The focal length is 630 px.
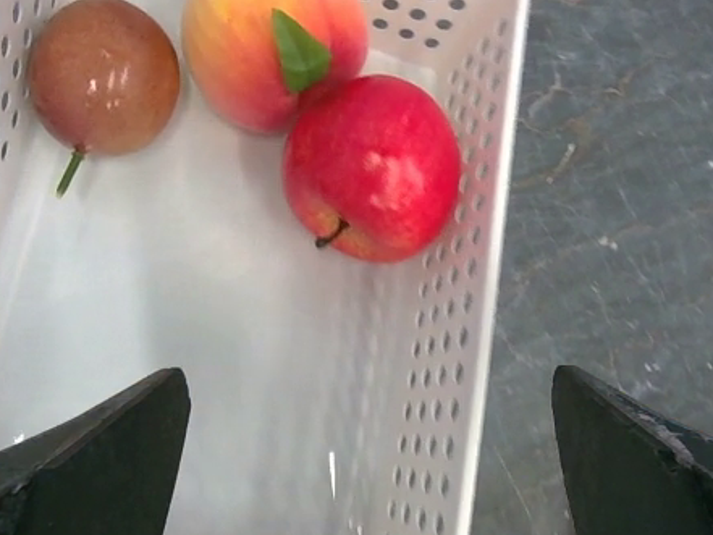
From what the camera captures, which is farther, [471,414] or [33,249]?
[33,249]

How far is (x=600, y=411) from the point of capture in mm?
113

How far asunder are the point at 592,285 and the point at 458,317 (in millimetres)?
138

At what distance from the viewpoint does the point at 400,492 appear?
0.27 meters

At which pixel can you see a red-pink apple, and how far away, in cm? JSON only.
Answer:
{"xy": [371, 167], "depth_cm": 25.5}

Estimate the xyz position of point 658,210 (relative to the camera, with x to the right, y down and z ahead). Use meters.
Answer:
(0.190, -0.035, 0.390)

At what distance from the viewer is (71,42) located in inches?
10.02

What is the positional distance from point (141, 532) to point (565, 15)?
396 mm

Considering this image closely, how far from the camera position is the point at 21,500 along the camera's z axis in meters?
0.08

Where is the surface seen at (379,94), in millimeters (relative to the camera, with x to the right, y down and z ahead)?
(9, -71, 263)

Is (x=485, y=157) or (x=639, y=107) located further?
(x=639, y=107)

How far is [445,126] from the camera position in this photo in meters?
0.27

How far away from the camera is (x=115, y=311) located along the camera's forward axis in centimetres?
28.3

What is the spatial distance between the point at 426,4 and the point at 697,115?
222mm

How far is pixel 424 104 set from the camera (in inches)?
10.52

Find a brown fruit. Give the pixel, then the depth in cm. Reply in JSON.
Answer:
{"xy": [104, 73], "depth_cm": 25.8}

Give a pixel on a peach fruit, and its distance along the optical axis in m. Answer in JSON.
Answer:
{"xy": [267, 34], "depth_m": 0.255}

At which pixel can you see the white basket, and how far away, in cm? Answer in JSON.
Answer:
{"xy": [476, 317], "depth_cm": 25.0}

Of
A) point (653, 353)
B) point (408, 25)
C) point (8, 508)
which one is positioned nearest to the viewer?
point (8, 508)

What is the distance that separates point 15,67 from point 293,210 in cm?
12.6

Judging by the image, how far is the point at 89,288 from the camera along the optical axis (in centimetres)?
28.2
